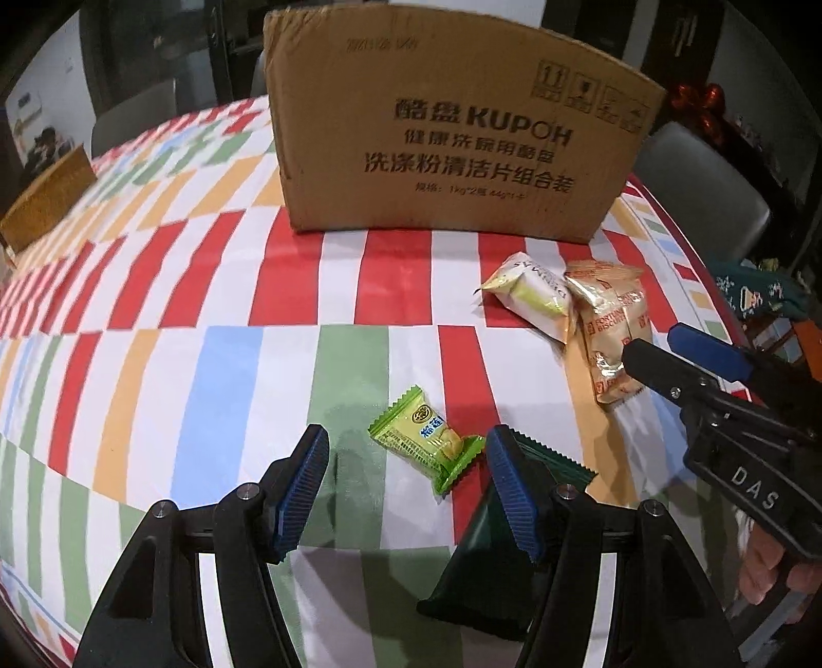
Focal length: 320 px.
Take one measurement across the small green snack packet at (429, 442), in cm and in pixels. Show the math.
Physical span ~ 4.3 cm
Endpoints: (386, 408), (463, 470)
Span in the image = sqrt((463 - 386)**2 + (470 - 408)**2) = 99 px
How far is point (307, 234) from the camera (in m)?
0.202
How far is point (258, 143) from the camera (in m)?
0.290
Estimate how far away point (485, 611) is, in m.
0.093
